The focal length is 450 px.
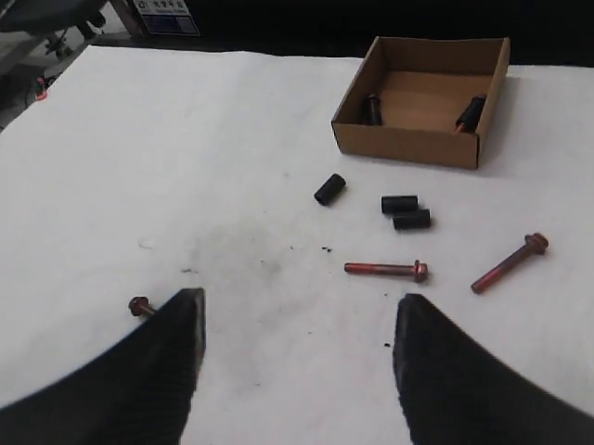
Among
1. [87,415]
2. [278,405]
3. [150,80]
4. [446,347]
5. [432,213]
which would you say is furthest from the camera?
[150,80]

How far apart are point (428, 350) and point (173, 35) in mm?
919

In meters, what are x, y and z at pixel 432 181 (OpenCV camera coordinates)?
(0.135, -0.023, 0.472)

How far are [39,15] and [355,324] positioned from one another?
7.624ft

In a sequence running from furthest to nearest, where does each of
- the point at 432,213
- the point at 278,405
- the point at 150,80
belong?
the point at 150,80 > the point at 432,213 > the point at 278,405

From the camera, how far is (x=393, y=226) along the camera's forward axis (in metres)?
0.45

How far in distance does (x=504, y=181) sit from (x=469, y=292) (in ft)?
0.41

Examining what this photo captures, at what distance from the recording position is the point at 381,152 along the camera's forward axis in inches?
19.63

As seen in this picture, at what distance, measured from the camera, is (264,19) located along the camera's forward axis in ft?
2.46

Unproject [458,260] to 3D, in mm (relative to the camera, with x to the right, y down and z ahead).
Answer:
(139, 51, 410)

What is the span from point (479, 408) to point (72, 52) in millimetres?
3101

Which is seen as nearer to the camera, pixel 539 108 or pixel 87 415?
pixel 87 415

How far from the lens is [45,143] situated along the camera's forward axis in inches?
28.92

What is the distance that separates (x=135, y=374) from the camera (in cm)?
7.8

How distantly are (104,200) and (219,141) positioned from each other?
0.17 meters

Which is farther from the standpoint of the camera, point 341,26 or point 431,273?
point 341,26

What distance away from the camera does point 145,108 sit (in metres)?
0.71

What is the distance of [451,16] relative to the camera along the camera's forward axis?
604mm

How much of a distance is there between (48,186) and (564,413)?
712mm

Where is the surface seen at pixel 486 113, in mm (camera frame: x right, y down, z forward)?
(185, -89, 461)

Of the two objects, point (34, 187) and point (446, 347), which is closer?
point (446, 347)

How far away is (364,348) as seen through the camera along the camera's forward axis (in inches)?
15.20

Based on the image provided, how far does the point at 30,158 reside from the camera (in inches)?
28.34
